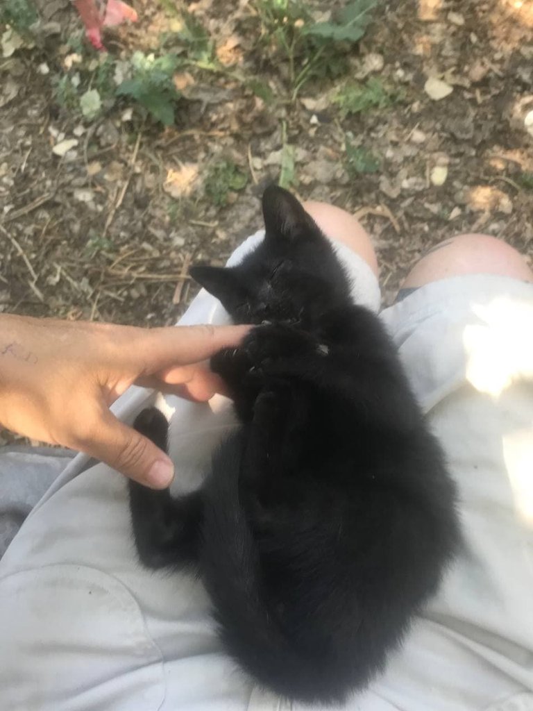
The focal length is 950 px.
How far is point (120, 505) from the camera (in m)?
0.556
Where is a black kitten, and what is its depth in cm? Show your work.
Pixel: (308, 478)
Opposite edges: (284, 190), (323, 703)
Apparent size = √((323 − 284)² + (703 − 190)²) = 514 px
Physical size ≈ 29.0 cm
Depth = focal length × physical size / apparent size = 950 × 29.0 / 514 = 53.6 cm
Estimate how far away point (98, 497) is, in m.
0.554
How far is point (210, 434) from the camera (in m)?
0.585
